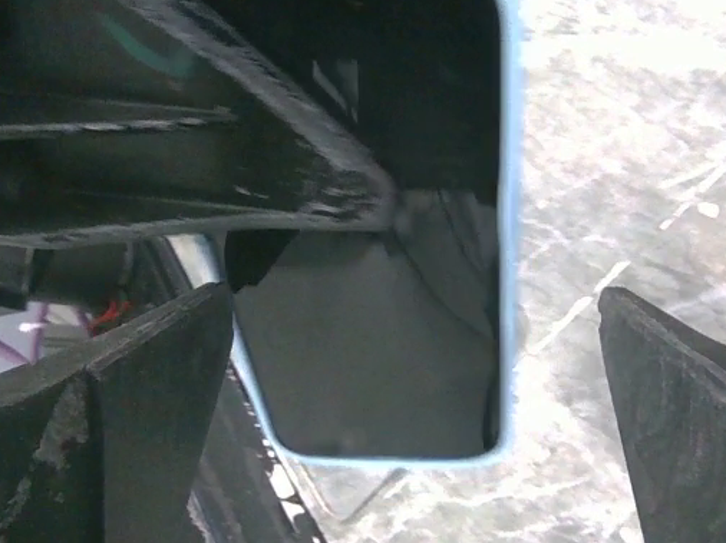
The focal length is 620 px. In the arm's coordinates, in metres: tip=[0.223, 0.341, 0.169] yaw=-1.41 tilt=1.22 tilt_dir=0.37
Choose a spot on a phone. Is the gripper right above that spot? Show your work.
Phone: at (378, 340)
Where the gripper would land: (413, 300)
Offset right in the image ≈ -0.014 m
Offset up in the image ≈ -0.008 m
Image right, in the arm's axes = (cos(yaw), sin(yaw)) = (cos(-1.41), sin(-1.41)) = (0.160, -0.987)
Image up, in the arm's axes = (-sin(yaw), cos(yaw)) = (0.987, 0.160)
Move = offset right × image right + offset up × image up = -0.014 × (0.160, -0.987) + (-0.008) × (0.987, 0.160) = (-0.010, 0.013) m
Target = tip + move = (0.223, 0.341) + (-0.010, 0.013) = (0.213, 0.354) m
Distance to move = √((-0.010)² + 0.013²) = 0.016 m
Lined up (within 0.02 m)? 0.016 < 0.02, so yes
